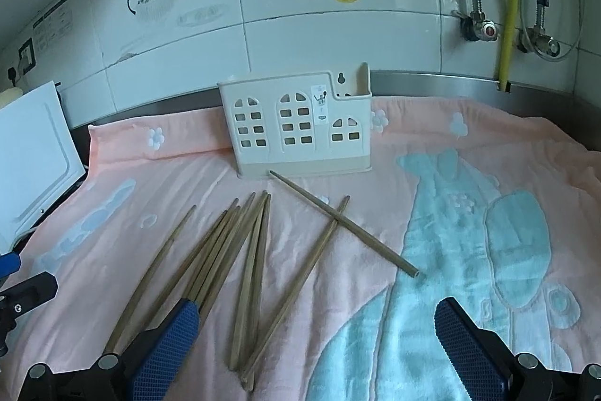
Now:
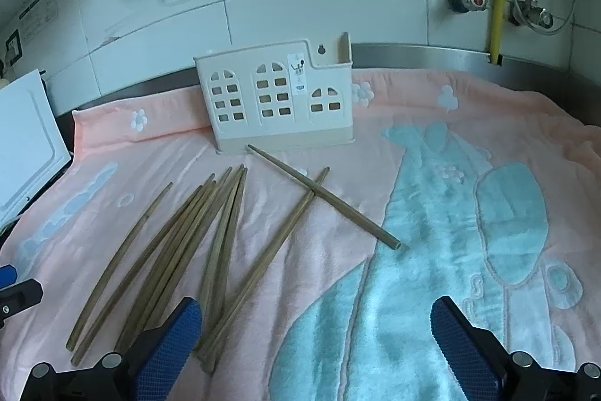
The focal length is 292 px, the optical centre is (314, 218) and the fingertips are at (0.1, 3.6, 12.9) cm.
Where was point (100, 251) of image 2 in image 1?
[126, 274]
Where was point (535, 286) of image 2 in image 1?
[538, 309]
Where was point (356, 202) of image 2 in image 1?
[377, 231]
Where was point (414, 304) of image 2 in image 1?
[431, 327]
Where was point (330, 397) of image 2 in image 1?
out of view
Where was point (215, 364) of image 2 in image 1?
[254, 383]
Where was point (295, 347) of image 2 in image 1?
[328, 367]
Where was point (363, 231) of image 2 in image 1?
[384, 259]
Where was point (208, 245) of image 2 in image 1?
[239, 271]
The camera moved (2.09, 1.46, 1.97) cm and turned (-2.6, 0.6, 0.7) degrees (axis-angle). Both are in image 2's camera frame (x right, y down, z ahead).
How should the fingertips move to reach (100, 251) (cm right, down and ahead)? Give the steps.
Match in image 1: (126, 274)
Lens distortion: too large to triangulate
Depth by eye ≈ 25.3 cm
Right of the camera ≈ -23.3 cm
Down from the camera ≈ 3.5 cm
Offset = (right, down, depth) − fingertips = (-23.3, 3.5, 25.3) − (0.1, 3.6, 12.9) = (-23.4, -0.1, 12.4) cm
Between the fingers? no
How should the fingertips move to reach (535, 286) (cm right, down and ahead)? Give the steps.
Match in image 1: (538, 309)
Lens distortion: too large to triangulate
Depth by eye ≈ 17.4 cm
Right of the camera ≈ 17.2 cm
Down from the camera ≈ 5.3 cm
Offset = (right, down, depth) − fingertips = (17.2, 5.3, 17.4) − (0.1, 3.6, 12.9) = (17.1, 1.7, 4.5) cm
Between the fingers? no
